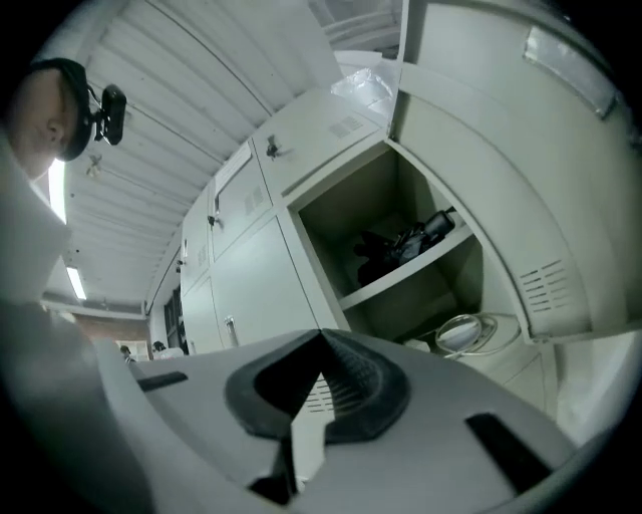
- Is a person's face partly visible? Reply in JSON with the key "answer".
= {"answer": "yes"}
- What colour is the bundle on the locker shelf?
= Black
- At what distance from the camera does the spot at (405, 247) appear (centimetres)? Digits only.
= 27.1
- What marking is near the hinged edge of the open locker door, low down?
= There are rows of short, dark slots like vents.
